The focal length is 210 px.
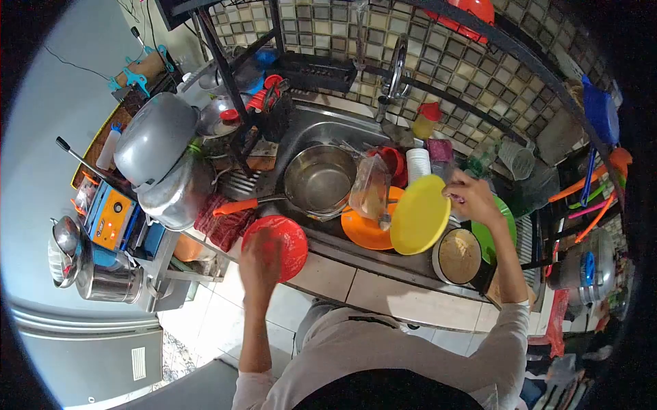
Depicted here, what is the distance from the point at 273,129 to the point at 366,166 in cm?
29.6

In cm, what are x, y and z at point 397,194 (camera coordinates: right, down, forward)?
(22.1, -4.7, 57.7)

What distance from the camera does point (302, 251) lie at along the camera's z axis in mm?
446

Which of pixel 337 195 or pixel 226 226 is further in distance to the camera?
pixel 337 195

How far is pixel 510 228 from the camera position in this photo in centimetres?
46.7

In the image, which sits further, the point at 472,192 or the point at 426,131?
the point at 426,131

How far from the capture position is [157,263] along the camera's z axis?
69.7 centimetres

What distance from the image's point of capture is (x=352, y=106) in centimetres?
64.7

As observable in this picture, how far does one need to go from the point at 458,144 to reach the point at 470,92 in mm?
230

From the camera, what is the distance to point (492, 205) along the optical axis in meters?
0.280

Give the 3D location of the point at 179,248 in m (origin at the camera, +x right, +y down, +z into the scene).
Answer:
(-0.822, 0.220, 1.021)

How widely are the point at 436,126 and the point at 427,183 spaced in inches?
11.24

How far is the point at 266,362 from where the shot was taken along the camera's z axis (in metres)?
0.325

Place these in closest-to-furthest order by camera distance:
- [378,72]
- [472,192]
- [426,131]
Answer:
[472,192] < [378,72] < [426,131]

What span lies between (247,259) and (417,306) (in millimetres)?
416

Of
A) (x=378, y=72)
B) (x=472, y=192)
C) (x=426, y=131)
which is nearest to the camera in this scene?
(x=472, y=192)

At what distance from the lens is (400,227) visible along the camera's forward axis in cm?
47.2

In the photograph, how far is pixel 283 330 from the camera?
1.206 m

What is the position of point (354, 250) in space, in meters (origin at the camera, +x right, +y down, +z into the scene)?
(0.086, 0.097, 0.517)

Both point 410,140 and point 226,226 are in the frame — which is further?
point 410,140

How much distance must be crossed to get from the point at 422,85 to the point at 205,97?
66.4 centimetres

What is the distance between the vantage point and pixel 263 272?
0.316 m

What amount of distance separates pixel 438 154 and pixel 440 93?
196 millimetres
